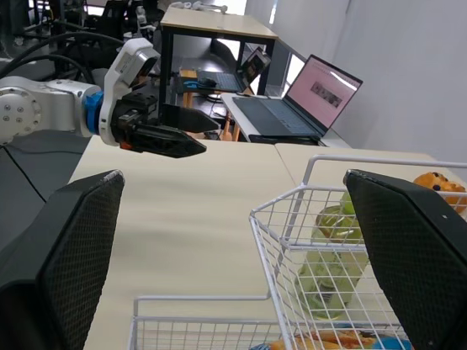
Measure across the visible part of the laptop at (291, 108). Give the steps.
Physical size ≈ 34.3 cm
Endpoints: (256, 128), (352, 76)
Apparent size = √((352 − 256)² + (128 − 76)²) = 109 px
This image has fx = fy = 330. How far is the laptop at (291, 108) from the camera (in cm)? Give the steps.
Distance = focal length × physical size / apparent size = 330 × 34.3 / 109 = 103.8 cm
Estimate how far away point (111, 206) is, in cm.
9.0
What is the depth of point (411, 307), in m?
0.07
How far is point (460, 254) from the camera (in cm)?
6.0
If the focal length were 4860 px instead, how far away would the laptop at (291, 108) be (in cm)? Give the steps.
Distance = focal length × physical size / apparent size = 4860 × 34.3 / 109 = 1529.3 cm
